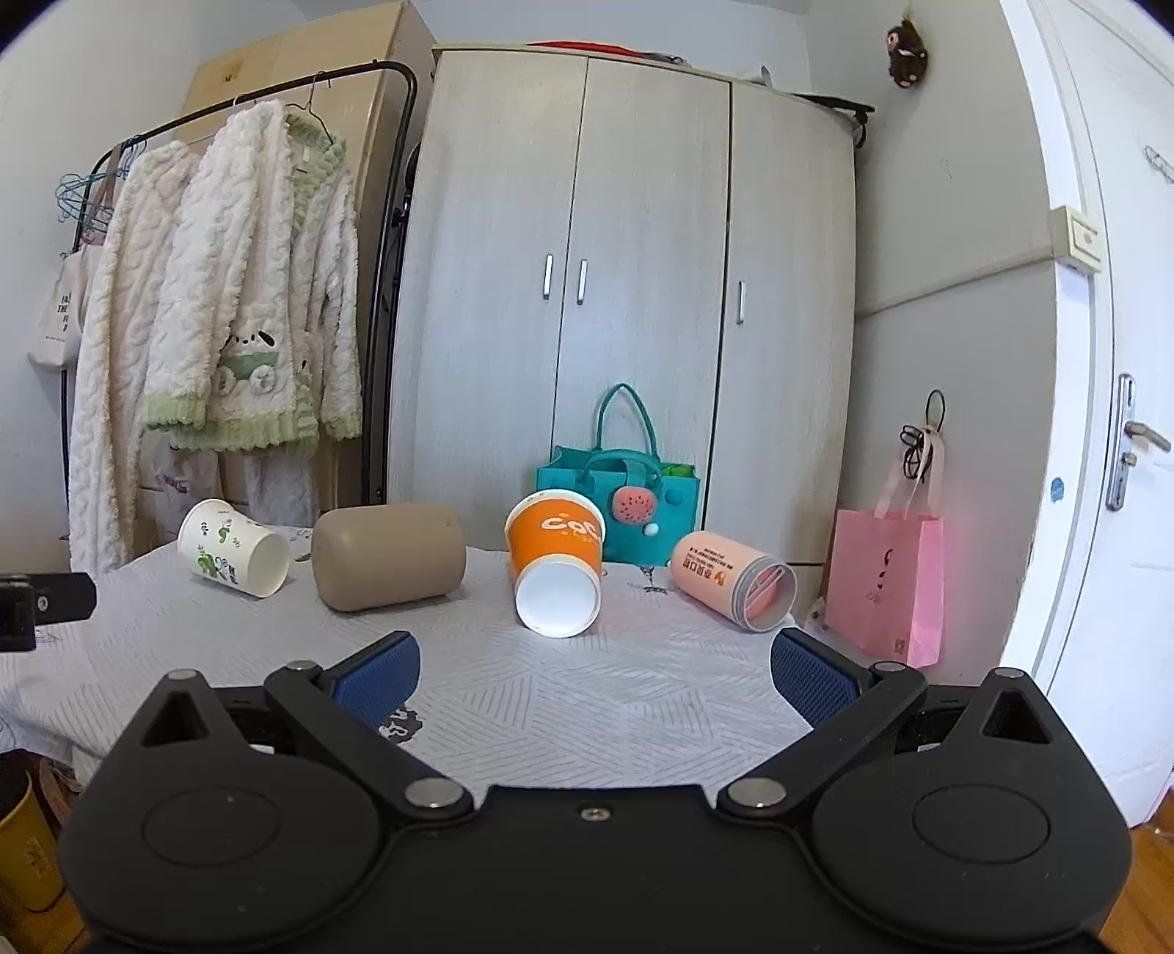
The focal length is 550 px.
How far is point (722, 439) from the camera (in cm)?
117.3
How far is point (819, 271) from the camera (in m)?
1.122
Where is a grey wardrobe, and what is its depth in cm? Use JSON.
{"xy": [624, 294], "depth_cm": 108.7}
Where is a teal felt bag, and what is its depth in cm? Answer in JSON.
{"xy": [621, 489], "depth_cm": 94.5}
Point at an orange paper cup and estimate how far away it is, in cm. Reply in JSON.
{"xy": [556, 573], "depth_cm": 36.6}
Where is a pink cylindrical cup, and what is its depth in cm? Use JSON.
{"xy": [731, 580], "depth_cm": 41.0}
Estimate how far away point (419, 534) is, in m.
0.382
